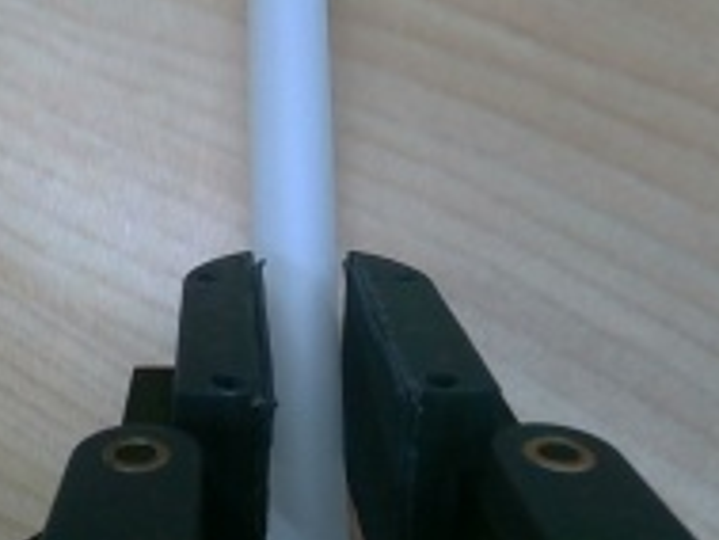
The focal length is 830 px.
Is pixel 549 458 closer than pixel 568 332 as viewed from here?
Yes

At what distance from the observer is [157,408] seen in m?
0.079

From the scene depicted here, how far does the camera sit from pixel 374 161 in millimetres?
129

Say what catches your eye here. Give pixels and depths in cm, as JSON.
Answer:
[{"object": "straw", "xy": [291, 100], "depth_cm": 10.1}]

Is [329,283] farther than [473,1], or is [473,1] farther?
[473,1]

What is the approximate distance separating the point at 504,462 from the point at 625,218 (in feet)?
0.227

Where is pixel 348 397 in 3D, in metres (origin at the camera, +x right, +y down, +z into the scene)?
(-0.002, 0.014, 0.090)

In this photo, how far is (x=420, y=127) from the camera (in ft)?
0.430

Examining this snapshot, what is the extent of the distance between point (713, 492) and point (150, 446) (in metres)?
0.082

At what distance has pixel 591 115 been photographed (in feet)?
0.438

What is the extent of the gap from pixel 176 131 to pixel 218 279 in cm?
4.7

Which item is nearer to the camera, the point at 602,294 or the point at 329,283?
the point at 329,283

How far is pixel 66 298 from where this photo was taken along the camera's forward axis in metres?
0.119

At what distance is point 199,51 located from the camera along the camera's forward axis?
133 millimetres

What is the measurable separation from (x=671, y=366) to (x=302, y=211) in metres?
0.059

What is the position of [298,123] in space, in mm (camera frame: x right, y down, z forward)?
(-8, -18, 100)

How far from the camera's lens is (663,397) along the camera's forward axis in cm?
12.0

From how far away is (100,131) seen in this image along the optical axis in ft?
0.419
